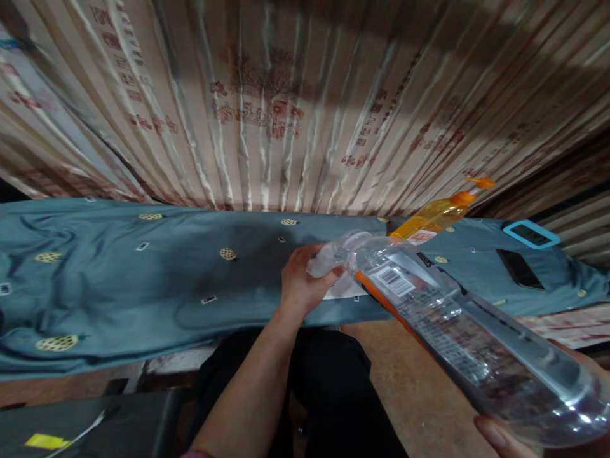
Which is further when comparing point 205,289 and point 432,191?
point 432,191

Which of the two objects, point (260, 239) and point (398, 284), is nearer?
point (398, 284)

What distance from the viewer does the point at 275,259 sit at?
0.457m

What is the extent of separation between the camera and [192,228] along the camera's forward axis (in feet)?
1.547

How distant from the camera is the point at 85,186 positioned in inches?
33.06

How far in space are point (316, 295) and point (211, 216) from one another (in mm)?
367

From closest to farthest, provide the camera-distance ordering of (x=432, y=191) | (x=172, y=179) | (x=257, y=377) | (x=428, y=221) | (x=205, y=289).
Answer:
(x=257, y=377), (x=205, y=289), (x=428, y=221), (x=172, y=179), (x=432, y=191)

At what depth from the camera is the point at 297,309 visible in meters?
0.260

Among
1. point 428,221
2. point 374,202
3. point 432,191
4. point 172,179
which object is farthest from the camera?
point 432,191

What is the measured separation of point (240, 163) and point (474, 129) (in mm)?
778

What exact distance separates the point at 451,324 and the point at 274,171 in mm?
685

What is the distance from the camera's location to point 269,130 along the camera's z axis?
0.575m

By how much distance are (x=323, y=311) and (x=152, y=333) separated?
0.273 metres

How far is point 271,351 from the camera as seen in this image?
23.9cm

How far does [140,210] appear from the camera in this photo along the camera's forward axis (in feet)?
1.558

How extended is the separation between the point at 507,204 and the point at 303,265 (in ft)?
4.158

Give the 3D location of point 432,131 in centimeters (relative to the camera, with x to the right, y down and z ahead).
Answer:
(38.9, -38.9, 60.8)

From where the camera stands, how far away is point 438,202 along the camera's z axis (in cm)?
44.3

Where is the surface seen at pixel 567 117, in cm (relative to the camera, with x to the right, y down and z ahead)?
(85.5, -47.8, 63.0)

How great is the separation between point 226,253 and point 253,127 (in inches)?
17.61

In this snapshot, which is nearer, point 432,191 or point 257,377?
point 257,377

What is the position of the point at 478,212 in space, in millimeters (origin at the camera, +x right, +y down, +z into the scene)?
(1033, -127, 1149)

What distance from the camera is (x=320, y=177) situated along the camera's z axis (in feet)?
2.331
